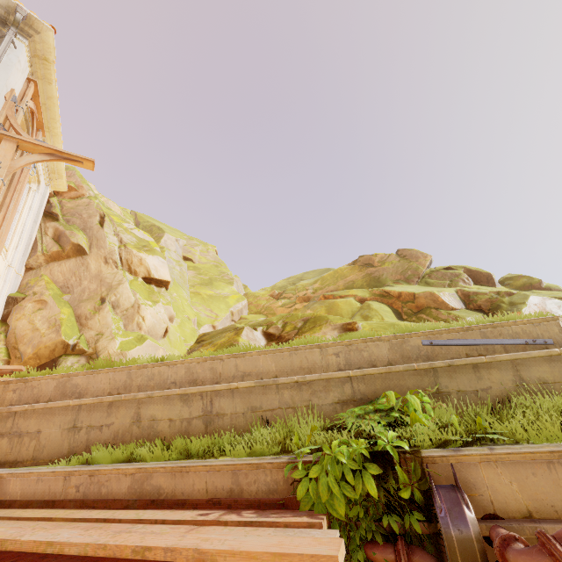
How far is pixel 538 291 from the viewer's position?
14320 mm

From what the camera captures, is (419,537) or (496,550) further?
(419,537)

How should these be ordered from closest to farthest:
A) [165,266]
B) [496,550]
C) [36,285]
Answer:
[496,550] < [36,285] < [165,266]

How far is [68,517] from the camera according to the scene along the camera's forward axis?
3.44 m

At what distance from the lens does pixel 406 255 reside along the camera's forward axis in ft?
56.7

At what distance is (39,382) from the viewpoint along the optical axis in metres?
5.70

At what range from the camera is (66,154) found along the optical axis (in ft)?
22.4

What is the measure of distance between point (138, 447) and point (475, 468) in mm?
4694

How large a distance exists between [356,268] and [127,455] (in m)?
15.8

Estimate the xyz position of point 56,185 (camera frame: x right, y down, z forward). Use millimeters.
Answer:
(-9276, -3939, 11617)

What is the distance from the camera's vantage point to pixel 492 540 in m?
2.42

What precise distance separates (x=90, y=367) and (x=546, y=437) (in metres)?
7.51

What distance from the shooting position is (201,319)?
14203 mm

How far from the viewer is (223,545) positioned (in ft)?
7.64

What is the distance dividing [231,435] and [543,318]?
552cm

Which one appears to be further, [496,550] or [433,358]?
[433,358]

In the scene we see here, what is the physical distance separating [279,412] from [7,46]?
9.94m

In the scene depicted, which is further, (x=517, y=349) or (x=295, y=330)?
(x=295, y=330)

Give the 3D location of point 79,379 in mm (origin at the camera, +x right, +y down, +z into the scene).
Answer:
(-4009, 1965, 5590)

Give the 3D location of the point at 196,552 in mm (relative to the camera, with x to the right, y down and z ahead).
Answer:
(-699, 2242, 2318)

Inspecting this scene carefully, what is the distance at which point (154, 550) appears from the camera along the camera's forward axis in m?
2.43

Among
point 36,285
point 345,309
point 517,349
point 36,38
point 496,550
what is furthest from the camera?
point 345,309

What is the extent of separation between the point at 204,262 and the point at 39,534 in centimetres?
1678
